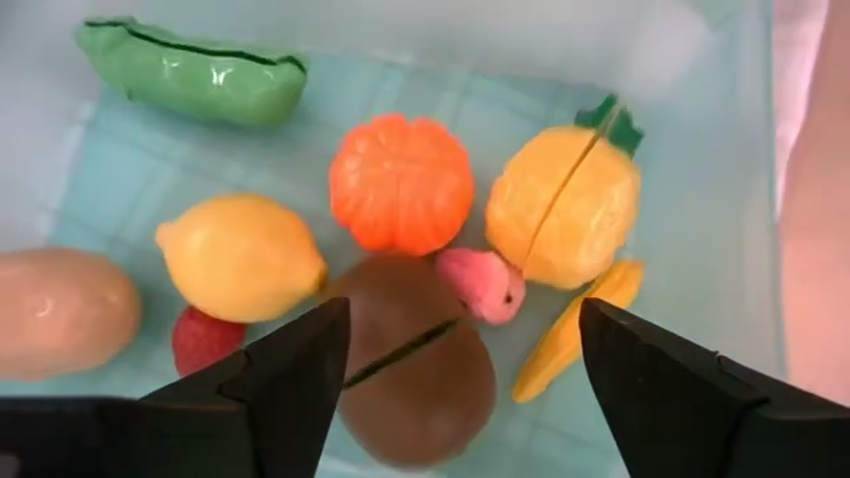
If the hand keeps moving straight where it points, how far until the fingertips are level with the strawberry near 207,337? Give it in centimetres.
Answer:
The strawberry near 207,337 is 3.0 centimetres ahead.
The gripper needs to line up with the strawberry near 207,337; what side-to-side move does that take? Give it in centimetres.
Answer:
Best guess: 8.6 centimetres left.
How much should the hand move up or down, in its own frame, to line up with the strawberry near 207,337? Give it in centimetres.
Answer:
Jog 2.5 centimetres down.
